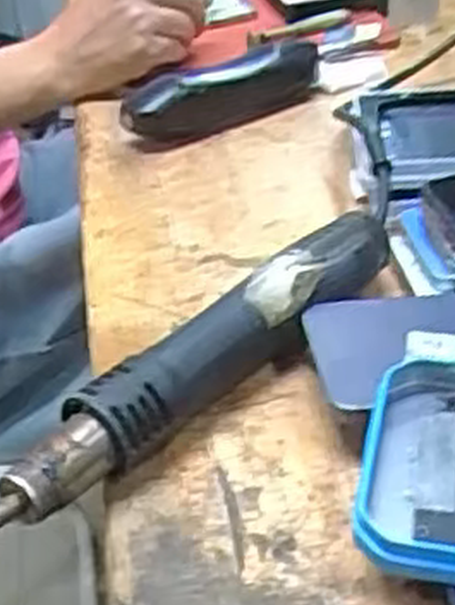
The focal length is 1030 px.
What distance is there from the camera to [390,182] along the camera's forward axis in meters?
0.52

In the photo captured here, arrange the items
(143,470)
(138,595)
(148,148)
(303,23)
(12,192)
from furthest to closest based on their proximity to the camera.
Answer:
(12,192), (303,23), (148,148), (143,470), (138,595)

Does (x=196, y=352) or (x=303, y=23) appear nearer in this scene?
(x=196, y=352)

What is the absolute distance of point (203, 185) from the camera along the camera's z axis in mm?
611

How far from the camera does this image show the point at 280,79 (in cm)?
68.4

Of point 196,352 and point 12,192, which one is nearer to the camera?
point 196,352

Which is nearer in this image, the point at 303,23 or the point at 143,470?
the point at 143,470

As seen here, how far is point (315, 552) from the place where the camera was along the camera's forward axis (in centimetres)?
35.7

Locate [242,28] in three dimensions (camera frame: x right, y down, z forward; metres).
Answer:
(0.011, -0.206, 0.811)

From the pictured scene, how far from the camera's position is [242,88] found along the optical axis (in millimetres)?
677

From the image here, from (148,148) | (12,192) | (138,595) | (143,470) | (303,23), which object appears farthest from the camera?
(12,192)

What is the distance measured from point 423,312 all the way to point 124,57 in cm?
36.8

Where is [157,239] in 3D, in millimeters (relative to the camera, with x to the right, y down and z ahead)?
(-38, -34, 563)

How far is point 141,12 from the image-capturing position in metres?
0.72

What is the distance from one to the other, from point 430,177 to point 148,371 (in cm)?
21.2

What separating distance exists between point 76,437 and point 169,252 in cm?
19.1

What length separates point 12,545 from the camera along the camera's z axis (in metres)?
1.38

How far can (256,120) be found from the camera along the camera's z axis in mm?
667

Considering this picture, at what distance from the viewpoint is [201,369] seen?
0.41 meters

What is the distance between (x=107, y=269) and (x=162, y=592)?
0.761ft

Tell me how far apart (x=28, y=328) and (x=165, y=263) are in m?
0.32

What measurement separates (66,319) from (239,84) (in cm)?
25.0

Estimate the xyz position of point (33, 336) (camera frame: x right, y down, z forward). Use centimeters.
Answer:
(-15.6, 2.8, 82.8)
